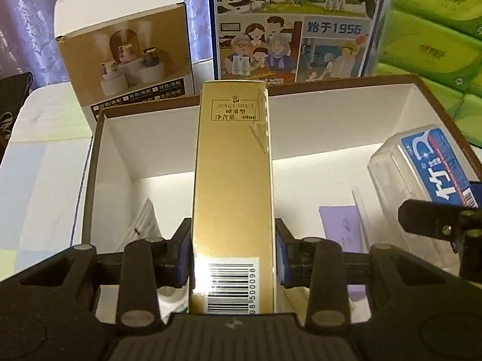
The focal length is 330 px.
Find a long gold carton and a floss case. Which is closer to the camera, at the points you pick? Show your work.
Long gold carton: pixel (231, 175), depth ≈ 13.9 cm
Floss case: pixel (426, 165), depth ≈ 16.3 cm
Depths: 13.9 < 16.3
Closer to the camera: long gold carton
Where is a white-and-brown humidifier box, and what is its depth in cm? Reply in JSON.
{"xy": [123, 40], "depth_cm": 29.1}
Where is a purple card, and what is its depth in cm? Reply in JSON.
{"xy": [341, 223], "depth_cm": 32.7}
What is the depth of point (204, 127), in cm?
15.0
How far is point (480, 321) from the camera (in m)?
0.047
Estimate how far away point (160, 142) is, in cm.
33.1
